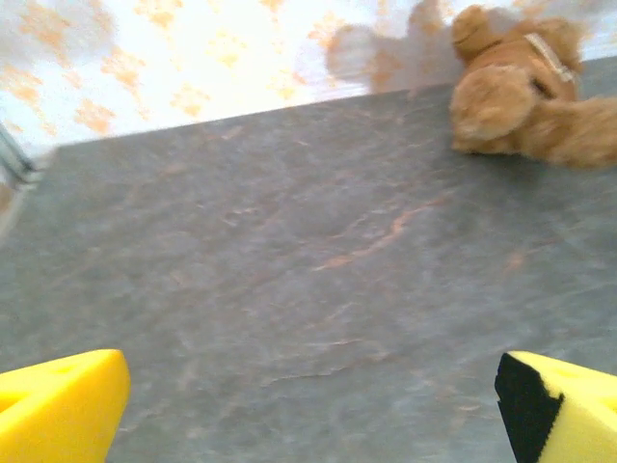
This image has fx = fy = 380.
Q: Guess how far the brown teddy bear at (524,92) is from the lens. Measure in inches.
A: 12.5in.
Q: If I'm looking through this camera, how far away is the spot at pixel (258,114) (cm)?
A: 57.8cm.
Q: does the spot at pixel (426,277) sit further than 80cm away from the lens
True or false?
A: False.
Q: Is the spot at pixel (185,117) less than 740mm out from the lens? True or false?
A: True.
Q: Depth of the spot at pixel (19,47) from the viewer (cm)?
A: 48.5cm.
